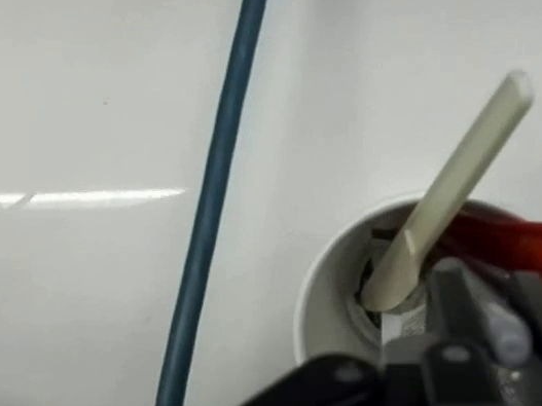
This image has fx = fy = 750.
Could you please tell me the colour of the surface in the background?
White
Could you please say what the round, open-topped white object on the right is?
A container
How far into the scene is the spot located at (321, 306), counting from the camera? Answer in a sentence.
The depth of the spot located at (321, 306) is 9.5 in.
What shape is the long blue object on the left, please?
It is long, thin and nearly straight, like a rod or cable.
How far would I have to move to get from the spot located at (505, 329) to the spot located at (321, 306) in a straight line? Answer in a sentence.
The spot located at (321, 306) lies at a distance from the spot located at (505, 329) of about 4.2 in.
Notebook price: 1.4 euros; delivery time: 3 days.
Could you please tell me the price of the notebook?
The notebook costs 1.4 euros.
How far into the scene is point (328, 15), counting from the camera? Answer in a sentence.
The estimated depth of point (328, 15) from the camera is 13.0 in.
